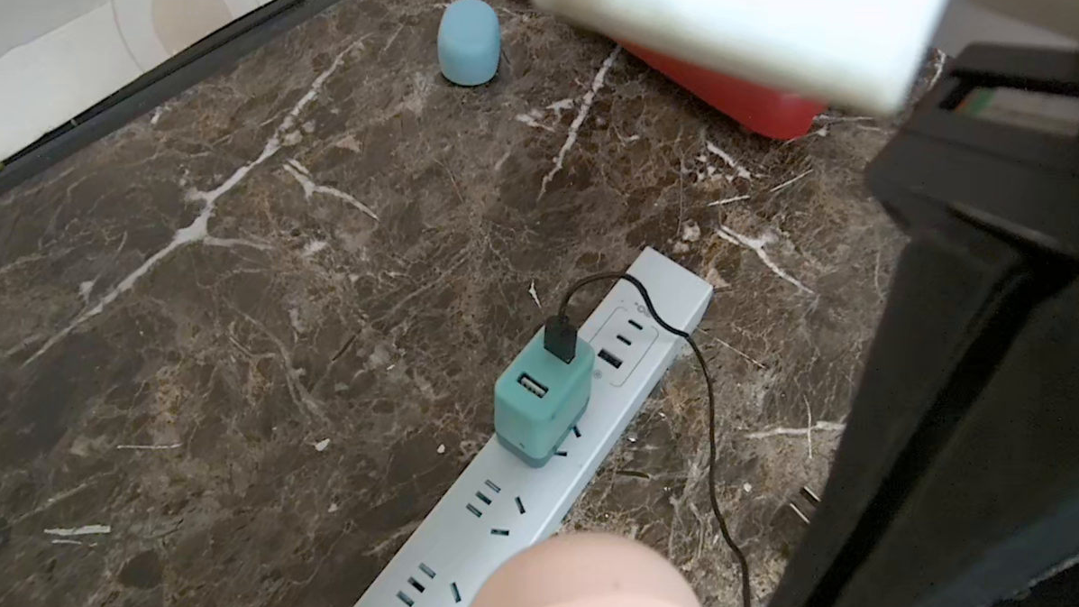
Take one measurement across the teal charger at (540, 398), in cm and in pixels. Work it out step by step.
True size: about 5.4 cm
Edge pixels: (503, 445), (586, 341)
Size in the image = sqrt((586 - 503)^2 + (445 - 341)^2) = 133 px
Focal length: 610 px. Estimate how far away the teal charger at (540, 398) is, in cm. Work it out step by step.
Depth = focal length * true size / size in the image = 610 * 5.4 / 133 = 24.8 cm
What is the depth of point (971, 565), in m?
0.08
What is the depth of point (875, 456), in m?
0.10
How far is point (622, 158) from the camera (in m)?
0.41
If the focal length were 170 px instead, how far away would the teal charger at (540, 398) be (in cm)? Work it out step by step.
Depth = focal length * true size / size in the image = 170 * 5.4 / 133 = 6.9 cm
